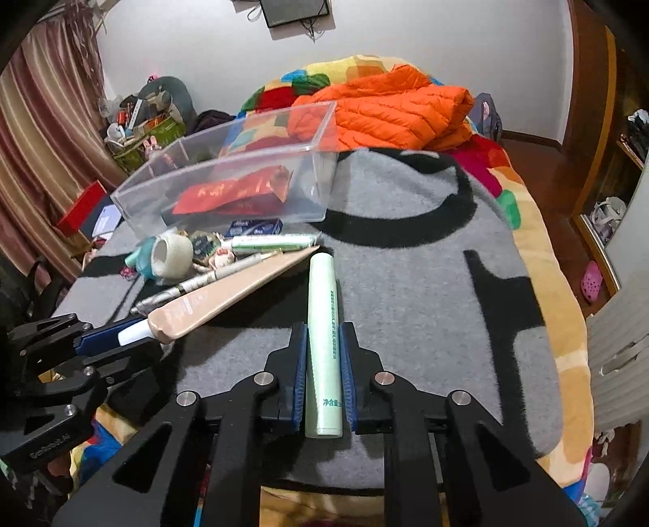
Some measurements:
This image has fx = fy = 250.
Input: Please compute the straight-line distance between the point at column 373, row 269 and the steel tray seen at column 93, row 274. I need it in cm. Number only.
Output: Can't see any steel tray.
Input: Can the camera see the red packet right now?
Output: Yep.
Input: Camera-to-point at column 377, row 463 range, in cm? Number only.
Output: 9.1
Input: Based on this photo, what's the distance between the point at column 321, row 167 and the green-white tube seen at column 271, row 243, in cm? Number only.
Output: 7.6
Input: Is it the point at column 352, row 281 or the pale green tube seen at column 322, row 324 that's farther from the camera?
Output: point at column 352, row 281
